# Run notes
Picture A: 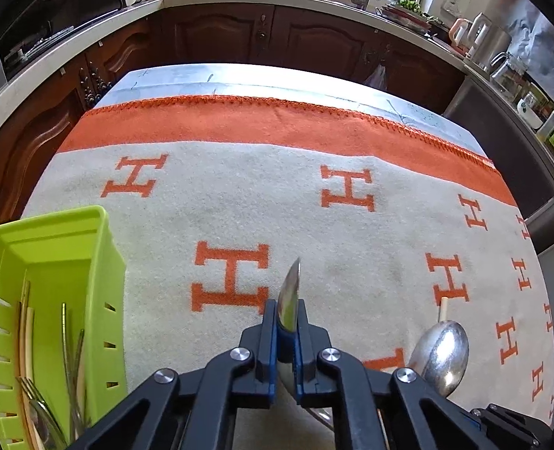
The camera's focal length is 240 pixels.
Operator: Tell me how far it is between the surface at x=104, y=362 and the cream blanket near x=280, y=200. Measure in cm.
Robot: 15.1 cm
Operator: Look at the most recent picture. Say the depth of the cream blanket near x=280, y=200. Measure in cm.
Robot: About 17.6 cm.
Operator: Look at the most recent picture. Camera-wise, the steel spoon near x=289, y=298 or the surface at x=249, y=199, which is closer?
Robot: Should be the steel spoon near x=289, y=298.
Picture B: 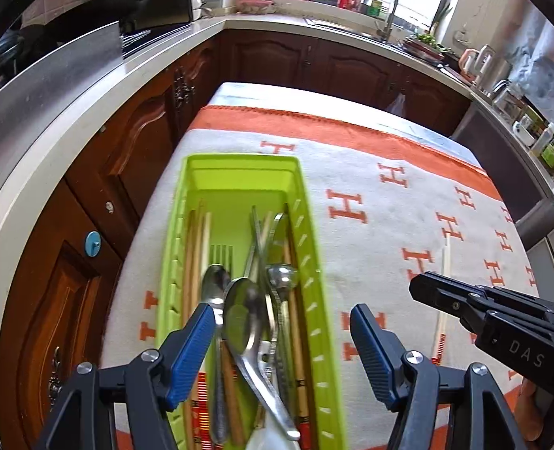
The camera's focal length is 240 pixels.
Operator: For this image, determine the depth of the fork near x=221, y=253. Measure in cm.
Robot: It's roughly 21.8 cm from the lens.
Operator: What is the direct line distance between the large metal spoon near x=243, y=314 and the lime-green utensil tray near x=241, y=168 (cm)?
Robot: Somewhere around 14.8 cm.
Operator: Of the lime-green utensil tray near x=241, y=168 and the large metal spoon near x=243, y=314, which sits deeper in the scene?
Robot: The lime-green utensil tray, it's more distant.
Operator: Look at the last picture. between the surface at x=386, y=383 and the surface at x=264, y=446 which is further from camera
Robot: Looks like the surface at x=264, y=446.
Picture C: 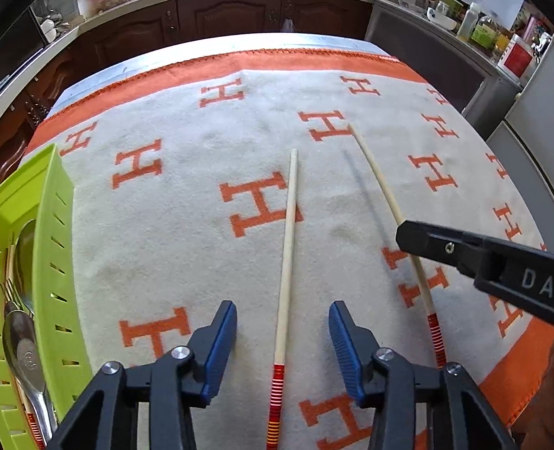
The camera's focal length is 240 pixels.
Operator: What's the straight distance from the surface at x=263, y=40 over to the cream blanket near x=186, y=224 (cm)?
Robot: It comes to 38.4 cm.
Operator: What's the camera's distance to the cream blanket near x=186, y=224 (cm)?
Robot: It's 15.2 cm away.
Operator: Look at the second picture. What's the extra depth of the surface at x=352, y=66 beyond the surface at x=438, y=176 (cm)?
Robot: My estimate is 41.4 cm.
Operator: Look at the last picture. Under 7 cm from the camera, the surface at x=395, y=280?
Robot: Nope
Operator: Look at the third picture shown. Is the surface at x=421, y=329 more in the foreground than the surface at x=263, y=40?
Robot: Yep
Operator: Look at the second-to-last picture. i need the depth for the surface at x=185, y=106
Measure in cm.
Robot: Maybe 56.1 cm.
